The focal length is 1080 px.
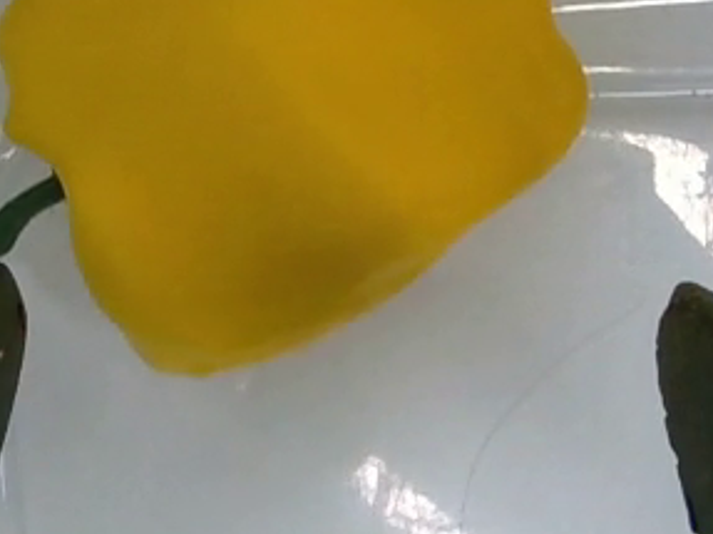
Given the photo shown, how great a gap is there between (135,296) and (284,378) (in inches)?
2.43

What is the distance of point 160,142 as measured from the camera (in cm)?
16.7

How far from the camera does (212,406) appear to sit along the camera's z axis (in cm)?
23.0

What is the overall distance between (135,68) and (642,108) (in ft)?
0.338

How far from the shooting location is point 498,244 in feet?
0.722

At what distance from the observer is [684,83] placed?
0.211 meters

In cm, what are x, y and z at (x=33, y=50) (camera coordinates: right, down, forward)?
(-5.1, -3.4, 16.6)

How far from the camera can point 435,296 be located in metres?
0.223

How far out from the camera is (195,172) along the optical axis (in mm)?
168

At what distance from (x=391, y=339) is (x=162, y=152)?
76 millimetres

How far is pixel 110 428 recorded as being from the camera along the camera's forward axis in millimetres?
232

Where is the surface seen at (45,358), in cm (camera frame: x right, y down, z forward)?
(-6.6, 1.9, 22.9)

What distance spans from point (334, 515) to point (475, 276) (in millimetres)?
60

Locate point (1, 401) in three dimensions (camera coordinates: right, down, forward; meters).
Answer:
(-0.048, 0.018, 0.146)

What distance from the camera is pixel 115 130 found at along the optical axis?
0.549 feet

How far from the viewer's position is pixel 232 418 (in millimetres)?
231

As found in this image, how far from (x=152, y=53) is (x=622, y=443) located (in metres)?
0.129
